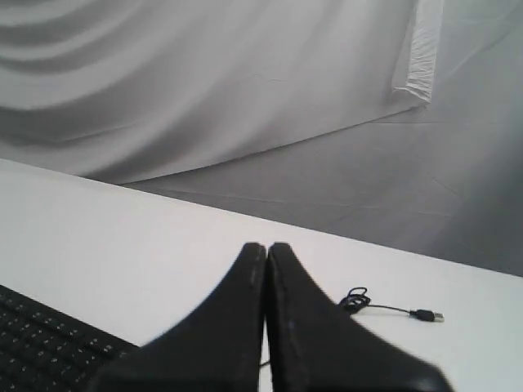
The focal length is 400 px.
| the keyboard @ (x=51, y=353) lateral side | left |
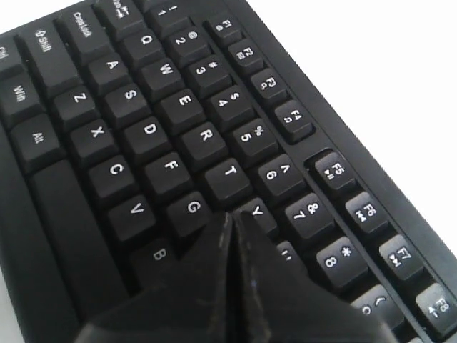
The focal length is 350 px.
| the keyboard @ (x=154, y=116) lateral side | left |
